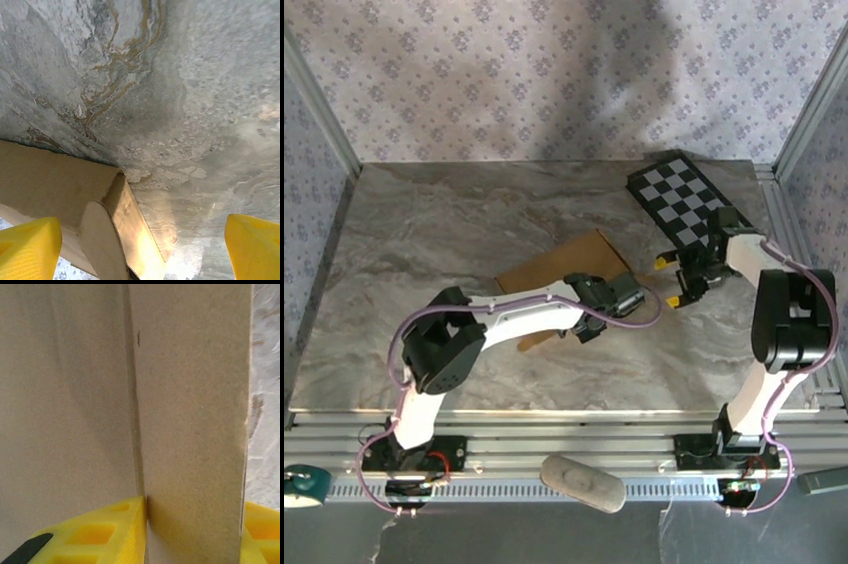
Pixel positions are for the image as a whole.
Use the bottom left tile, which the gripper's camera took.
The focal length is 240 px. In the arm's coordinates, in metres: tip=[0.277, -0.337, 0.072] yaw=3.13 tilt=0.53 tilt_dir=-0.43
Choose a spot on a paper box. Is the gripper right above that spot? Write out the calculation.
Paper box: at (191, 393)
Spot straight below the gripper: (179, 508)
Offset right in the picture ≈ 0.010 m
Offset up in the picture ≈ 0.046 m
Picture right, in the arm's axes = (cos(yaw), sin(yaw)) = (cos(3.13), sin(3.13)) = (-1.000, 0.012)
Picture up, in the arm's axes = (-sin(yaw), cos(yaw)) = (-0.012, -1.000)
Move = offset right * picture right + offset up * picture up = 0.010 * (-1.000, 0.012) + 0.046 * (-0.012, -1.000) = (-0.011, -0.046) m
Target = tip + move = (0.277, -0.337) + (-0.011, -0.046) = (0.266, -0.383) m
Distance to move = sqrt((-0.011)^2 + (-0.046)^2) = 0.047 m
Lined up (within 0.02 m)? 0.047 >= 0.02, so no
